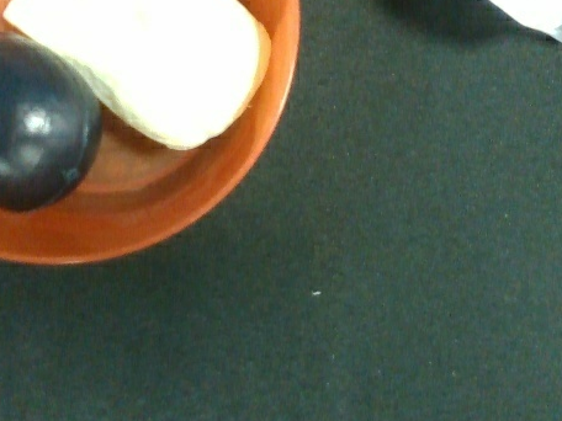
When you look at this picture and think about how far things are from the camera, which would you say is nearer, the surface at <136, 304> or the orange bowl @ <244, 147>?
a) the orange bowl @ <244, 147>
b) the surface at <136, 304>
a) the orange bowl @ <244, 147>
Does the surface at <387, 278> appear deeper in the image than the dark plum @ <15, 120>?
a) Yes
b) No
a) Yes
How far is the surface at <507, 326> from me, looking through this camera?
a) 0.054 metres
b) 0.087 metres
c) 0.229 metres
d) 0.141 metres
c) 0.229 metres
In this picture, how far from the camera is the surface at <231, 9>?
a) 0.094 metres
b) 0.198 metres
c) 0.137 metres
b) 0.198 metres
Which has the larger depth value, the surface at <48, 379> or the surface at <149, 70>?
a) the surface at <149, 70>
b) the surface at <48, 379>
b) the surface at <48, 379>
What's the depth to the surface at <31, 51>?
a) 1.591 metres
b) 0.199 metres
c) 0.795 metres
d) 0.398 metres
b) 0.199 metres
Tell me the distance between the dark plum @ <15, 120> and the orange bowl @ <244, 147>.
a) 0.016 metres
b) 0.058 metres
c) 0.030 metres
d) 0.008 metres
b) 0.058 metres
What is the Euclidean distance between the surface at <387, 278> and the surface at <231, 9>?
a) 0.092 metres
b) 0.193 metres
a) 0.092 metres
